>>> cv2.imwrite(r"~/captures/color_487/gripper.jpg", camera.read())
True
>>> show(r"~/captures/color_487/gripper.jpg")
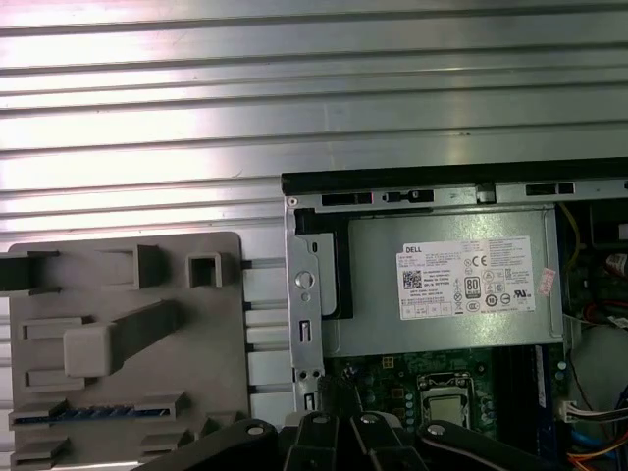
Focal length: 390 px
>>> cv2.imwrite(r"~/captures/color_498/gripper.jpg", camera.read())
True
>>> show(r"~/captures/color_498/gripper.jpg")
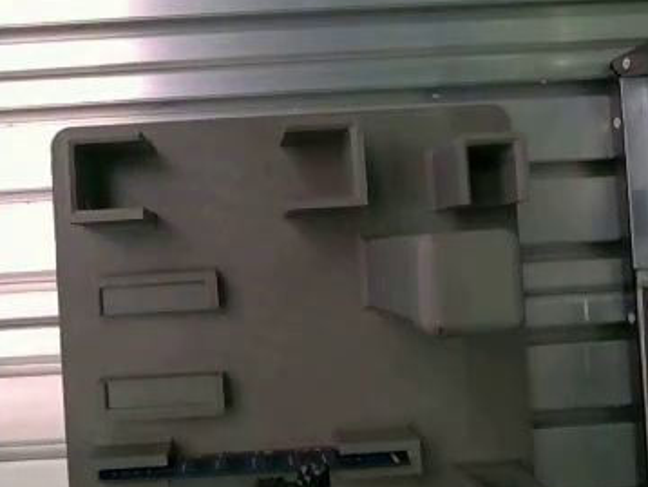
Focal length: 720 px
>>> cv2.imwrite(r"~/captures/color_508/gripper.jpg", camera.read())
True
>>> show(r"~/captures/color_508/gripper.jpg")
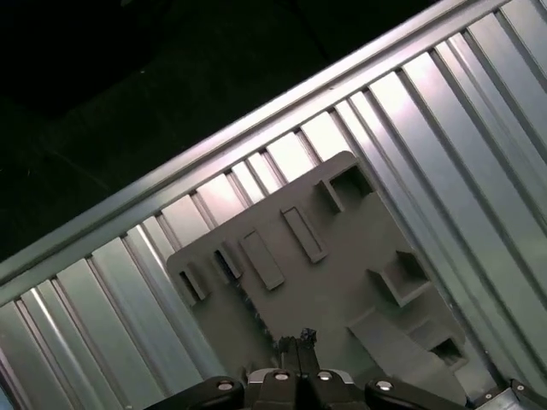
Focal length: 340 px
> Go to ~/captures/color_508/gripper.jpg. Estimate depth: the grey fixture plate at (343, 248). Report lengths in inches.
12.6
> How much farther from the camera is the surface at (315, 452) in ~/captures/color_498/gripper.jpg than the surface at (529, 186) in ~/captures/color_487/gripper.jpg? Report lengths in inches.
4.7
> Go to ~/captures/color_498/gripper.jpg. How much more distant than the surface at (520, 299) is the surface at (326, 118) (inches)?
3.7
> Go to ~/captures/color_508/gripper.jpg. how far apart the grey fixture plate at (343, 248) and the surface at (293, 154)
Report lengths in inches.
4.0
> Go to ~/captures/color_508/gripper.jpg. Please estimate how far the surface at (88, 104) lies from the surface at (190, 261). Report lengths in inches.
40.7
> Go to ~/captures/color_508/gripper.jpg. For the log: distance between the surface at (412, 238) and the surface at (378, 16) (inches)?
41.7
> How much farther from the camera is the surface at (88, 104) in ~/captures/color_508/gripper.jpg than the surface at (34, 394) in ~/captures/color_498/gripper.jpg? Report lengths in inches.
30.8
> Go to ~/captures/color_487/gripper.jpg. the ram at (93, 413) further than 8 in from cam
Yes
